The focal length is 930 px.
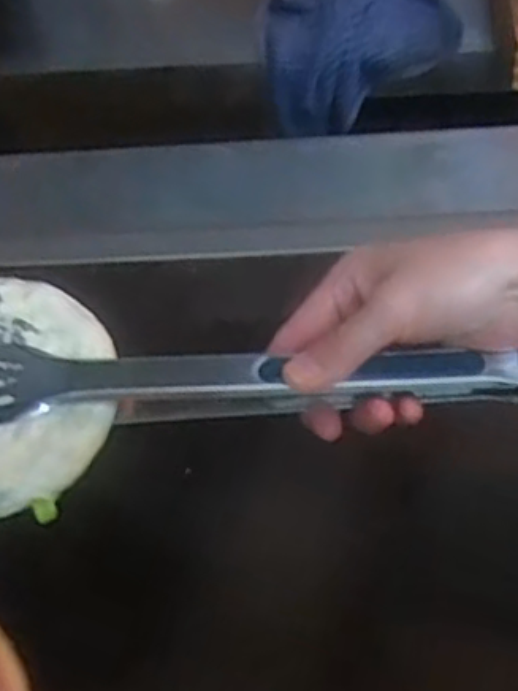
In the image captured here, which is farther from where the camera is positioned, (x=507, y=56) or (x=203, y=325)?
(x=507, y=56)

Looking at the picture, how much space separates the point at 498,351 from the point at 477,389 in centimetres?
2.0

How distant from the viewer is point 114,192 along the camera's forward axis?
25.37 inches

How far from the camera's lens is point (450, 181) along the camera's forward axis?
24.01 inches

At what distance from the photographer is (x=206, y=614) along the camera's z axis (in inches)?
18.10

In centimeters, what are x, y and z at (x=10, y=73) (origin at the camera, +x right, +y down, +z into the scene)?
(-26.0, -28.6, 101.5)

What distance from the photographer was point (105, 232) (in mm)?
627

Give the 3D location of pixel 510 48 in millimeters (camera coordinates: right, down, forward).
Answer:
(230, -270, 839)

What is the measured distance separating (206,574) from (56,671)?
0.277 ft

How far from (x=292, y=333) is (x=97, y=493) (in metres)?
0.15

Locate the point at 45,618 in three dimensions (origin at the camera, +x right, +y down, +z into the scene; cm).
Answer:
(-10.6, 13.7, 46.8)

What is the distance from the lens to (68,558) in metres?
0.49

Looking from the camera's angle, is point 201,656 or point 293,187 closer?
point 201,656

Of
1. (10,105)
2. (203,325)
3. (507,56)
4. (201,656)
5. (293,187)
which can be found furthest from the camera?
(10,105)

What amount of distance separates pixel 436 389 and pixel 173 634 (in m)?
0.18

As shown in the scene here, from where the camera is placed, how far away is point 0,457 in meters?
0.42

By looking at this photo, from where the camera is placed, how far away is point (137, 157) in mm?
662

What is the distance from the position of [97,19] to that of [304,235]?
65.1 centimetres

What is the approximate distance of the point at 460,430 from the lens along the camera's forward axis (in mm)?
488

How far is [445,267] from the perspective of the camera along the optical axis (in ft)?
1.29

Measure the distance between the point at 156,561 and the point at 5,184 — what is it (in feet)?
1.05

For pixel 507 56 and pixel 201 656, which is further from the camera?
pixel 507 56

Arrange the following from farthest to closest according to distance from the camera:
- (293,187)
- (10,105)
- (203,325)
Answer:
(10,105) > (293,187) > (203,325)
